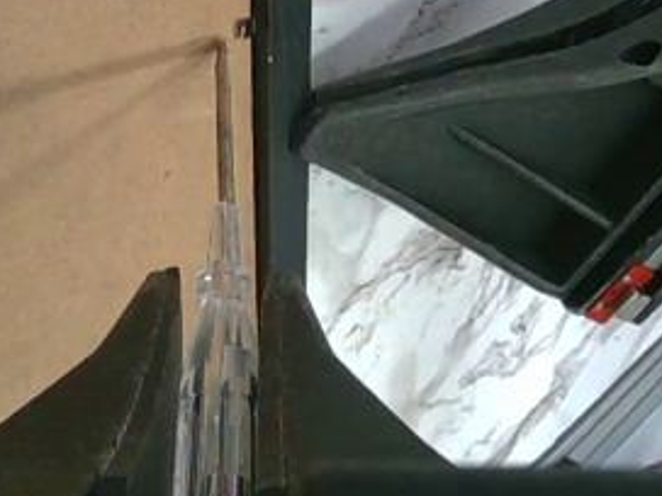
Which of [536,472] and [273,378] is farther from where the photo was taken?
[273,378]

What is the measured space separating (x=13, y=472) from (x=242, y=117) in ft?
0.51

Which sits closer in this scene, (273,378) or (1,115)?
(273,378)

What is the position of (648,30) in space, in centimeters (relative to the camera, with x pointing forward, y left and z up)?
(22.3, -7.4, 5.1)

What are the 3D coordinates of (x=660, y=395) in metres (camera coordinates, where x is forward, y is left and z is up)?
(0.749, -0.249, -0.110)

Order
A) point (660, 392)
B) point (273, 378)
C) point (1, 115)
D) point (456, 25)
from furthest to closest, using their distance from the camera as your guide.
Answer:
point (660, 392) → point (456, 25) → point (1, 115) → point (273, 378)

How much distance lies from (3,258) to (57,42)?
4.4cm

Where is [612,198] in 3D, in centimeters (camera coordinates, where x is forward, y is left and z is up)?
(24.3, -7.0, 1.3)

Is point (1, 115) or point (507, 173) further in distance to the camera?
point (507, 173)

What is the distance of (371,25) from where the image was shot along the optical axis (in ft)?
0.86

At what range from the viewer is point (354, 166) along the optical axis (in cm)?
23.4

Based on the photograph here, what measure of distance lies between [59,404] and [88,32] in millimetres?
105

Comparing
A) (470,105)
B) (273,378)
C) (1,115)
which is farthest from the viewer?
(470,105)

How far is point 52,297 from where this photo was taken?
19.9 cm

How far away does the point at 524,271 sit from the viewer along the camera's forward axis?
0.25 m

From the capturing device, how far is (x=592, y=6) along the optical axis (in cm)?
23.7

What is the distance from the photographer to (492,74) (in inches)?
8.90

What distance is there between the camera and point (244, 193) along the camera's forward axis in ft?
0.78

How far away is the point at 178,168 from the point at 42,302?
0.139ft

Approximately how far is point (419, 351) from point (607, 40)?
176 mm

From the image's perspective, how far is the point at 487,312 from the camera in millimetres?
414

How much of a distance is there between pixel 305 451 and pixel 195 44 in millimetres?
138

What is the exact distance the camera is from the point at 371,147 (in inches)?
9.09
